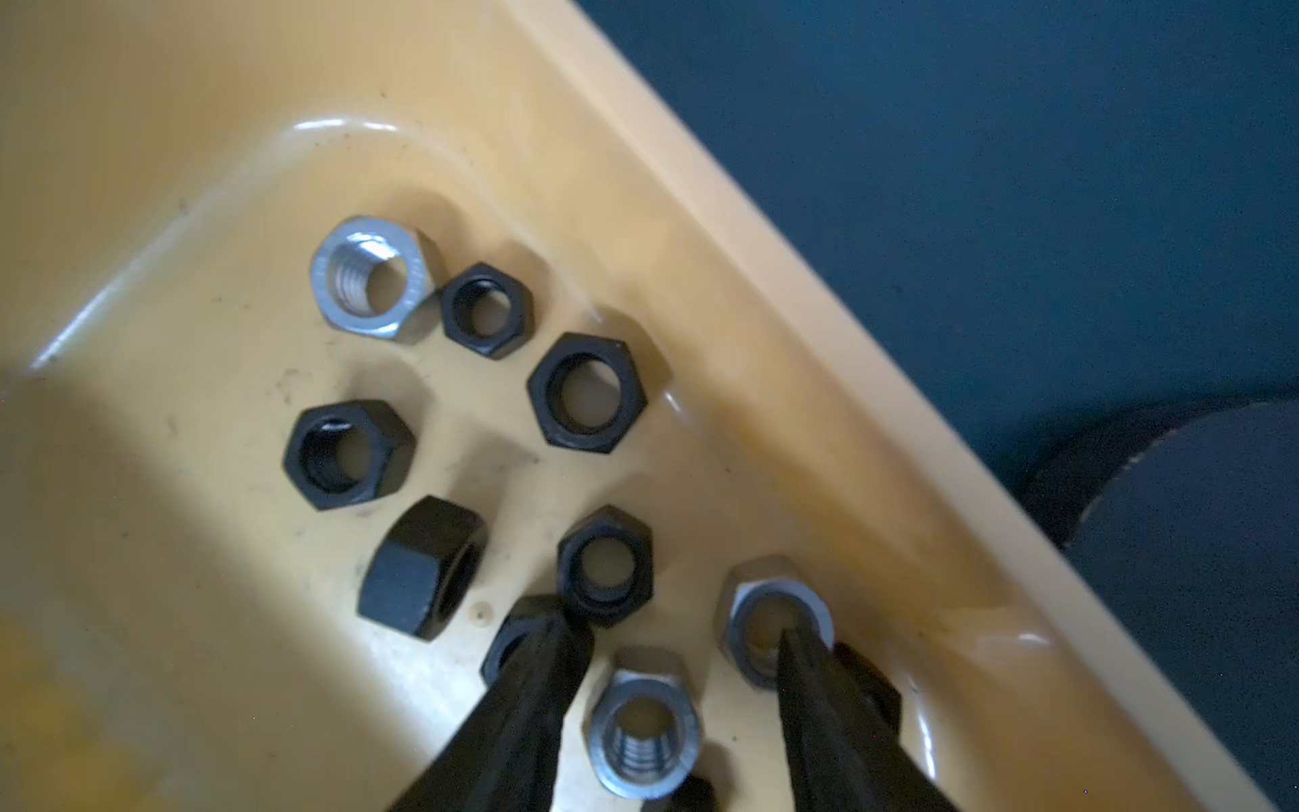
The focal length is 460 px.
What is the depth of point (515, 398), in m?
0.106
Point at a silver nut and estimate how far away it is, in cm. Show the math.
Location: (768, 599)
Opposite edges: (723, 652), (809, 586)
Size in pixels = sqrt((809 - 723)^2 + (652 - 586)^2) = 108 px
Actual size: about 2.2 cm
Distance = focal length * actual size / size in pixels = 460 * 2.2 / 108 = 9.4 cm
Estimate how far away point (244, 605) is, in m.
0.102
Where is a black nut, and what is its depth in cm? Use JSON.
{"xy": [313, 466], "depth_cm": 9.6}
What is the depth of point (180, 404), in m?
0.103
